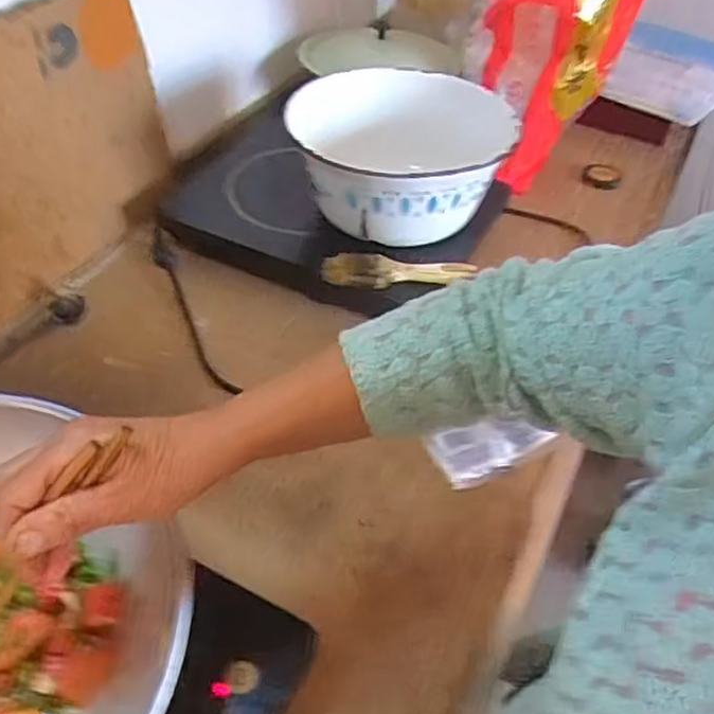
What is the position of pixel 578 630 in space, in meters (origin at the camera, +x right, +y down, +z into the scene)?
(0.098, 0.121, 0.309)

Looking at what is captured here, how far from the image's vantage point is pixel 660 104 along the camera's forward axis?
44.18 inches

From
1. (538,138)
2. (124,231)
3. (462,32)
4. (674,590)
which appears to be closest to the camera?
(674,590)

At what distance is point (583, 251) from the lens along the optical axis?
39.0 centimetres

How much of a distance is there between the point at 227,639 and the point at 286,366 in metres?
0.331

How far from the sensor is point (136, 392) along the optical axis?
2.313ft

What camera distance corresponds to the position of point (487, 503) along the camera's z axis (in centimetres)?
61.5

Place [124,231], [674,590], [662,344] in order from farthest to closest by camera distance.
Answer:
[124,231] → [662,344] → [674,590]

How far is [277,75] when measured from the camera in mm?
1137

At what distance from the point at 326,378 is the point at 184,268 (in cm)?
49.9

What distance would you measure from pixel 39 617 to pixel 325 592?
0.204m

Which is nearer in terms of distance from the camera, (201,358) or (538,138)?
(201,358)

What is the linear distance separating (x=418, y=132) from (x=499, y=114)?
0.321 feet

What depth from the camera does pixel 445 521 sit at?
1.971 ft

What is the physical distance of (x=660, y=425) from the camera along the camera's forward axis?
304 mm

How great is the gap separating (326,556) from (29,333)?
1.392 feet

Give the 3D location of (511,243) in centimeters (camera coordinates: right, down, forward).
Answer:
(21.4, -15.9, 96.7)

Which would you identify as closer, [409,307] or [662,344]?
[662,344]

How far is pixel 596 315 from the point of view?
12.96 inches

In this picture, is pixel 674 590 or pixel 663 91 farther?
pixel 663 91

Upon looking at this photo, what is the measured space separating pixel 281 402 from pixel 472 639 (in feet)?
0.865

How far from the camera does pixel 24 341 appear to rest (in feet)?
2.439

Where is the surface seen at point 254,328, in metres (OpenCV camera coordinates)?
(-0.115, -0.032, 0.779)
